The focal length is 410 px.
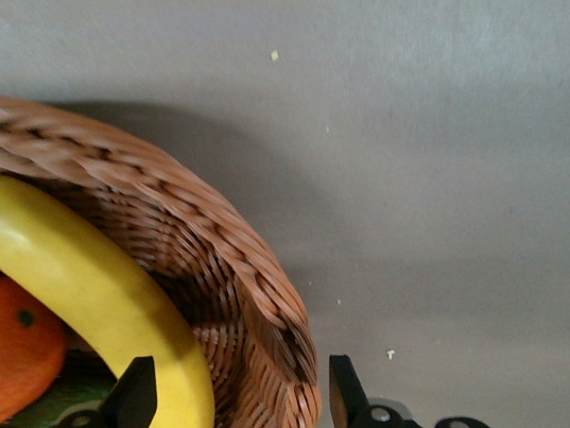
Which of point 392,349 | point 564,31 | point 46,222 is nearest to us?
point 46,222

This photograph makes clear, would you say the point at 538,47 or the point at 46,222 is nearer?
the point at 46,222

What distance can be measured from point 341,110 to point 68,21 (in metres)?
0.14

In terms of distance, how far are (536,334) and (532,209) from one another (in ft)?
0.26

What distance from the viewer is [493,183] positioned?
21.6 cm

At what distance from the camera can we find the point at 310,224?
219mm

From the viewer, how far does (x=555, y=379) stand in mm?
255

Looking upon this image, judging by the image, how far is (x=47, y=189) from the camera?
195mm

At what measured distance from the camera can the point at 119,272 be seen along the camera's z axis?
17.5 centimetres

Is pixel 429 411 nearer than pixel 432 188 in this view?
No

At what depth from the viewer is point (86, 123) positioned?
147 mm

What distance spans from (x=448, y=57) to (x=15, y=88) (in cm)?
20.9

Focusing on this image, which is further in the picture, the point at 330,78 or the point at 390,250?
the point at 390,250

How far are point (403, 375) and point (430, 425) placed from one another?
4.5cm

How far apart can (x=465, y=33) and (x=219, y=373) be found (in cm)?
21.2

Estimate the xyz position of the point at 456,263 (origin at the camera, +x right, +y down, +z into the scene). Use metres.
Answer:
(0.095, 0.028, 0.229)

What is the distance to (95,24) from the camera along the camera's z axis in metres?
0.19

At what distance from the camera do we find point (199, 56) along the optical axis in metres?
0.19

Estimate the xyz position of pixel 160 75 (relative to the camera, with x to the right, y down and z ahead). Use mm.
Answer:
(-60, -66, 195)

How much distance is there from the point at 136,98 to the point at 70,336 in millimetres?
127

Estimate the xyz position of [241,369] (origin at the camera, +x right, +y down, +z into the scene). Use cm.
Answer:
(-2.3, 8.2, 21.5)

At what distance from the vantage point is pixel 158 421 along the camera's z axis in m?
0.18

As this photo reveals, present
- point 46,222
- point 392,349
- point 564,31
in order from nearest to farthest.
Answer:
point 46,222
point 564,31
point 392,349
